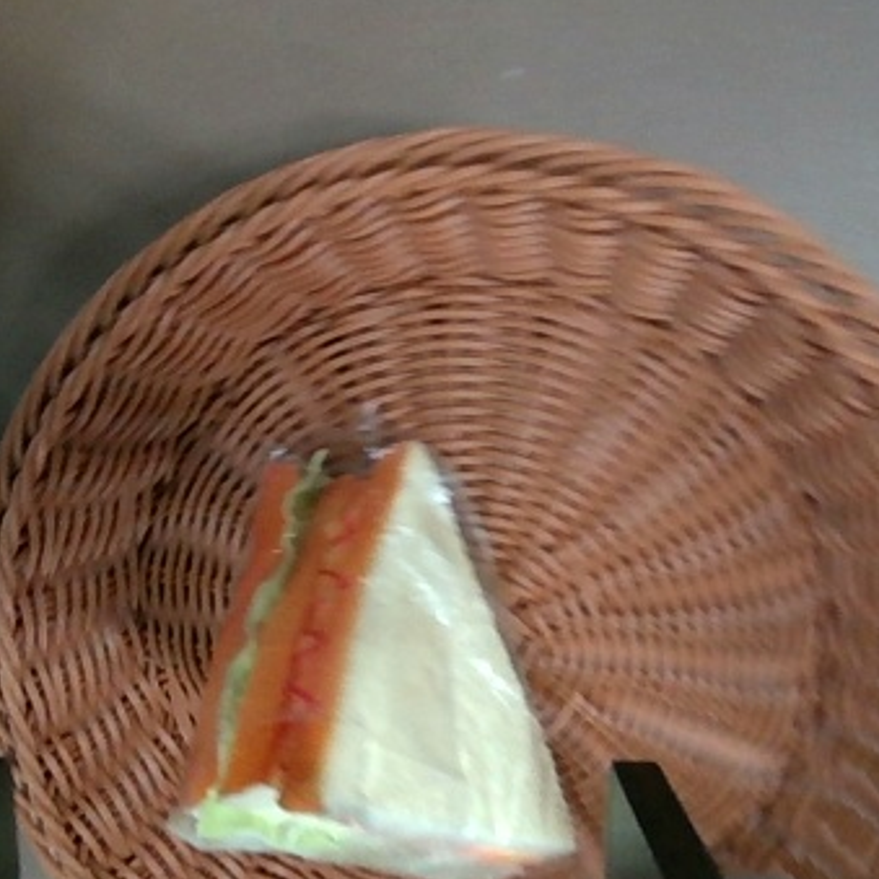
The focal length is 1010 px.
If this photo were printed on thin paper and viewed from the front, which side would the basket weave near x=735, y=491 be on, right or left?
Answer:
Right
Taking error as where the robot ended minus where it should be, in image x increasing rightward: if it should be at the basket weave near x=735, y=491 but ended at the sandwich near x=366, y=732, is the error negative or positive?
Answer:
Negative
